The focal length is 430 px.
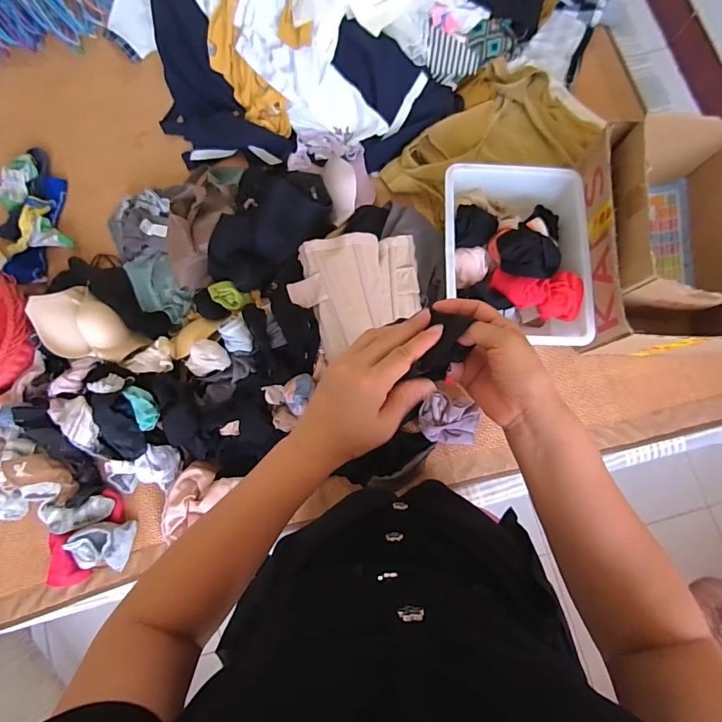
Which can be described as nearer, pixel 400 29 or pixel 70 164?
pixel 400 29

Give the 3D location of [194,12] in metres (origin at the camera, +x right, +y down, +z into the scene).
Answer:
(-0.360, -0.753, 0.919)

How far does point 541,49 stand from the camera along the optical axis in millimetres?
999

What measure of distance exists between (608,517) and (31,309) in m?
0.996

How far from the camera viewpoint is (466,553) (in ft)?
1.284

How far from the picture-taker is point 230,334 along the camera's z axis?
797 mm

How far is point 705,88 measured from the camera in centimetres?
138.8

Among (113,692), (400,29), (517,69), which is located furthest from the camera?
(517,69)

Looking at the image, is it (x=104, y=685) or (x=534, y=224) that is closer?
(x=104, y=685)

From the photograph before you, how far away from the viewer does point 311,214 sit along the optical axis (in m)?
0.851

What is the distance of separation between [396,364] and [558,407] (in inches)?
5.24

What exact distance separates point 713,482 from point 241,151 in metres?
1.564

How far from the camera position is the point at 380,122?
916mm

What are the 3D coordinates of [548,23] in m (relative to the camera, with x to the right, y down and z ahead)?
(0.441, -0.795, 1.003)

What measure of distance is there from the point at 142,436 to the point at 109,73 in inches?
34.68

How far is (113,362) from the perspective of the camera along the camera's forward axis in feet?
2.774

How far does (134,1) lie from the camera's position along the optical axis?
1005 millimetres

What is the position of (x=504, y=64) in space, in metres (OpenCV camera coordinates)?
(0.332, -0.686, 0.984)

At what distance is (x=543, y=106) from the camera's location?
38.26 inches

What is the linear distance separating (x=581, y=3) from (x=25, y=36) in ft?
4.352

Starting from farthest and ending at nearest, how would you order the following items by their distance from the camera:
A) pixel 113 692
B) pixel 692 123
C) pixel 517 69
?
pixel 517 69 → pixel 692 123 → pixel 113 692

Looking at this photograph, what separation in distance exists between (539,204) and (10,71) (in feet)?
4.229

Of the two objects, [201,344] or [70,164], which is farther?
[70,164]
